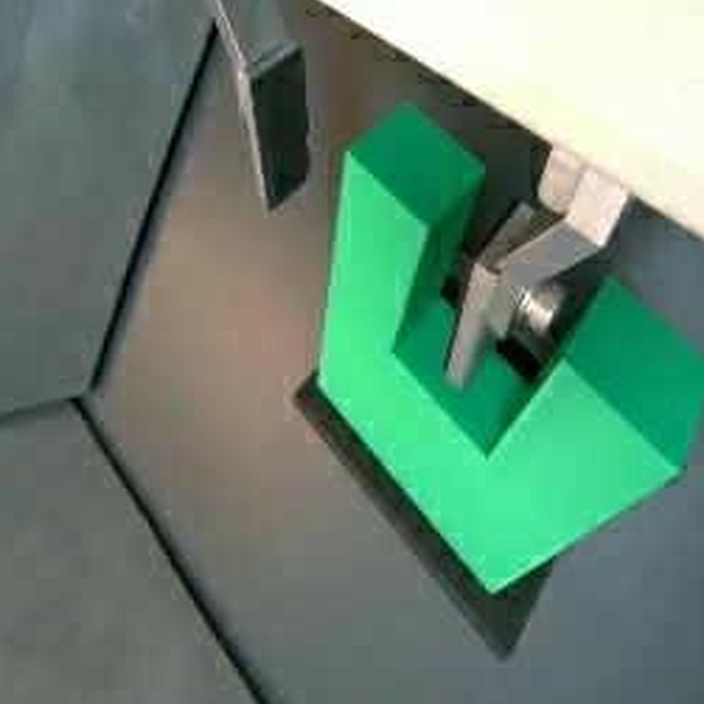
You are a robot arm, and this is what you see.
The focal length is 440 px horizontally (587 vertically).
Q: what depth is point (565,503) at
Tell me briefly.
A: Depth: 12.5 cm.
Q: How far does point (366,197) lie from the point of view of this shot? Tell me briefly.
A: 12.6 cm from the camera.
Q: I want to know how far point (374,363) is from the camera. Tell me briefly.
A: 16.2 cm or so.
Q: In terms of depth, which comes first from the camera: point (127,77) or point (688,251)? Answer in a sentence.
A: Point (688,251) is nearer.
Q: Depth to point (525,110), please. Answer in a sentence.
A: Its depth is about 6.5 cm.
Q: What distance separates point (551,503) from the camera? Tell me briefly.
A: Close to 12.9 cm.
